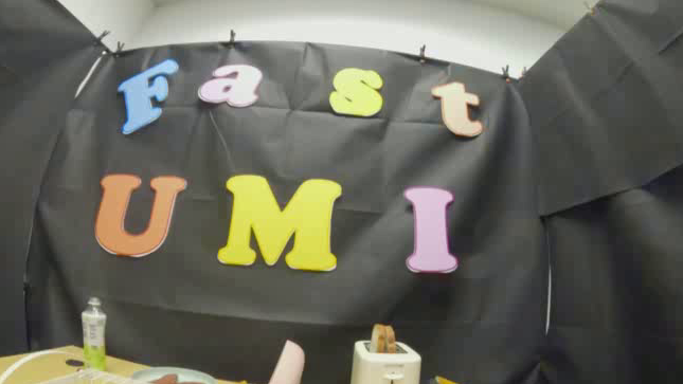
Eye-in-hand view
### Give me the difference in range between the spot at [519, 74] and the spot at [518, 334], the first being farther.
19.0 inches

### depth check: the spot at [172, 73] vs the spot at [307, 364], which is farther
The spot at [172, 73]

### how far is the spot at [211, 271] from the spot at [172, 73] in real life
34.1 inches

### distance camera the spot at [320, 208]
40.7 inches

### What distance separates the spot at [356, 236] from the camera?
40.0 inches

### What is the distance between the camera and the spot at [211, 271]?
35.8 inches

